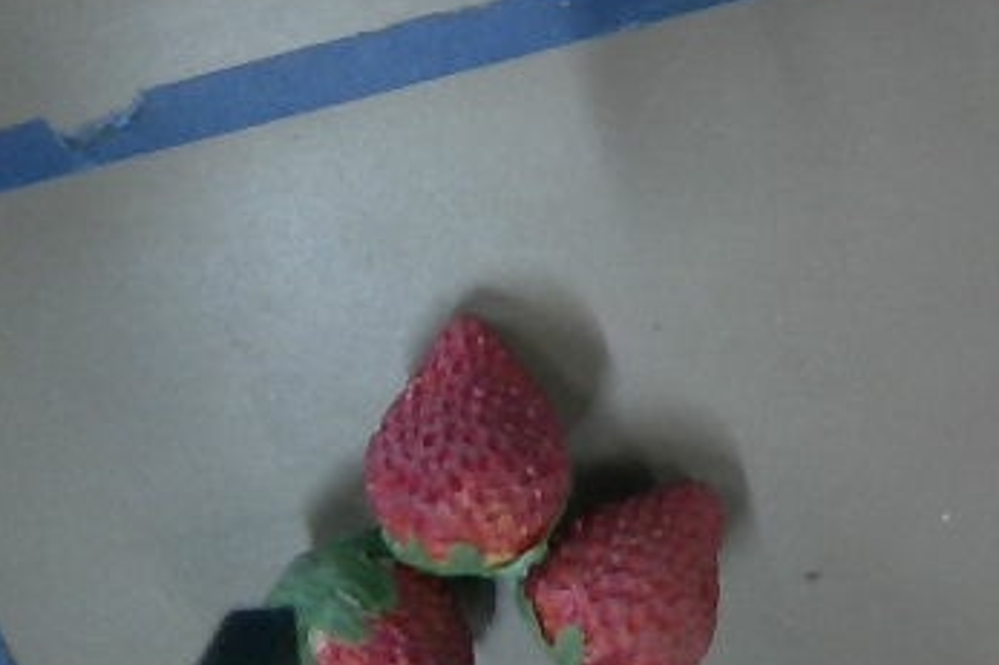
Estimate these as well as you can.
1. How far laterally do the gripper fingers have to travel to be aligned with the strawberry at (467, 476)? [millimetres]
32 mm to the left, approximately.
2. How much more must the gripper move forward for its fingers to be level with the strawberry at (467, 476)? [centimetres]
3.8 cm more.
